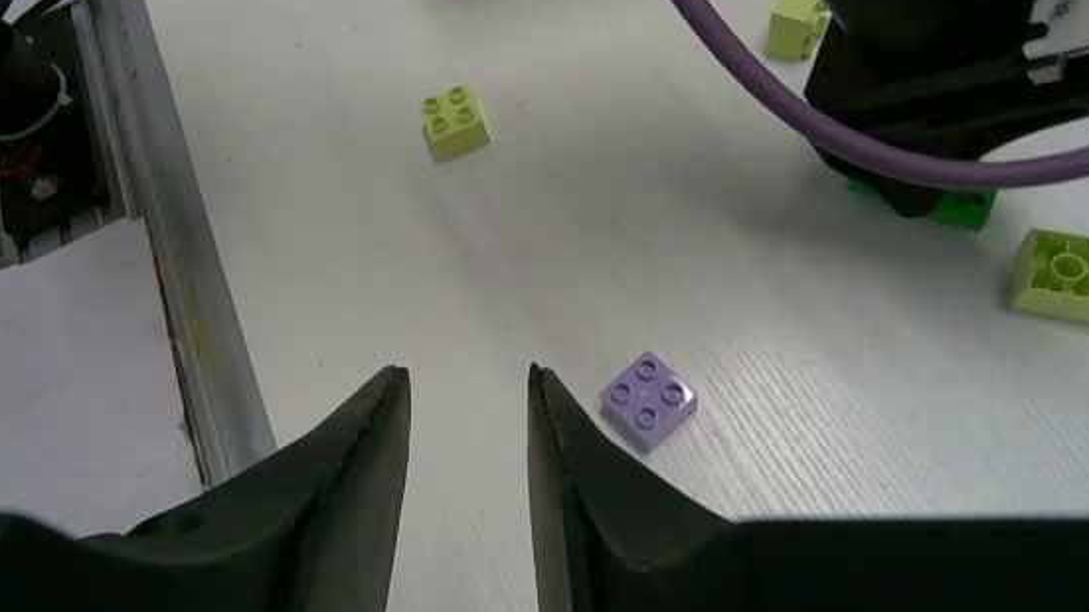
Looking at the picture, what's the actual width of the small lavender studded brick at (x=647, y=401), in inches? Answer in JSON. -> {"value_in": 1.4}
So how far away from us is the pale yellow-green plastic brick at (x=1068, y=277) in this picture, in inches? Answer in JSON. -> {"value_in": 13.4}
